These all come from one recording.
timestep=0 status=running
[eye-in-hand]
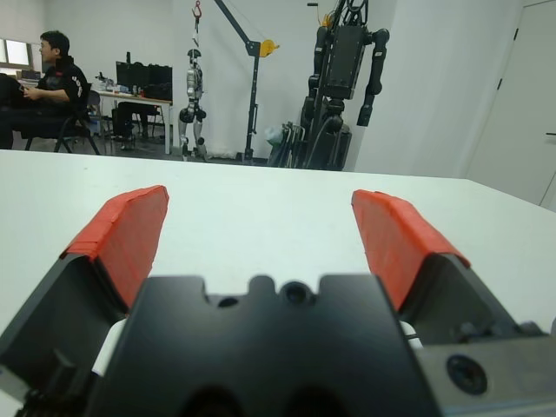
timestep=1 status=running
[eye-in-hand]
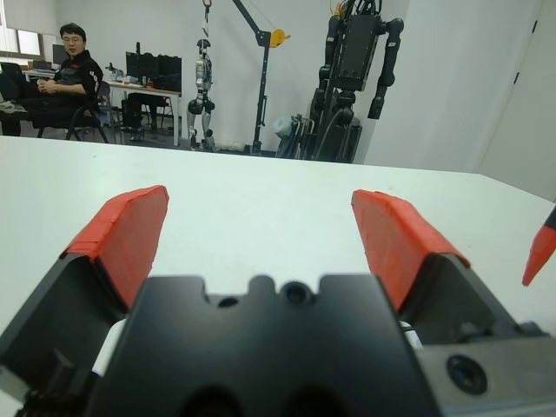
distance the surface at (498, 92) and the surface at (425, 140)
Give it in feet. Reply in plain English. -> That's roughly 2.4 ft.
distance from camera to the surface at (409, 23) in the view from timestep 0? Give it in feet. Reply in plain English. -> 7.3 ft from the camera.
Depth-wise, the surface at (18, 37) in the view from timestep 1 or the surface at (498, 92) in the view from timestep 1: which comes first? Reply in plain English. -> The surface at (498, 92) in the view from timestep 1 is in front.
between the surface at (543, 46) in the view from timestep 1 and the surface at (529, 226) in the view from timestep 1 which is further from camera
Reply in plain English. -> The surface at (543, 46) in the view from timestep 1, I'd say.
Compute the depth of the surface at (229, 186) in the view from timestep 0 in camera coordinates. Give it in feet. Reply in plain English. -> The surface at (229, 186) in the view from timestep 0 sits about 1.9 ft away.
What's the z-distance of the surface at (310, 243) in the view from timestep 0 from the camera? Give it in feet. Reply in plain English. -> 1.2 ft.
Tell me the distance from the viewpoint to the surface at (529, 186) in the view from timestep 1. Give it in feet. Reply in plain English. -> Around 7.0 ft.
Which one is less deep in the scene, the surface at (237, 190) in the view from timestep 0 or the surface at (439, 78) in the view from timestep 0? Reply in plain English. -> The surface at (237, 190) in the view from timestep 0 is nearer.
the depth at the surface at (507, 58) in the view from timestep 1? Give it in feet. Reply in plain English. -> I'd estimate 7.3 ft.
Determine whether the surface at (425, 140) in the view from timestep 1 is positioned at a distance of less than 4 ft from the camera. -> No.
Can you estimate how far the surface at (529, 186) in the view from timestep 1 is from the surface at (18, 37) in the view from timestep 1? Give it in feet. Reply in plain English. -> The distance is about 19.8 ft.
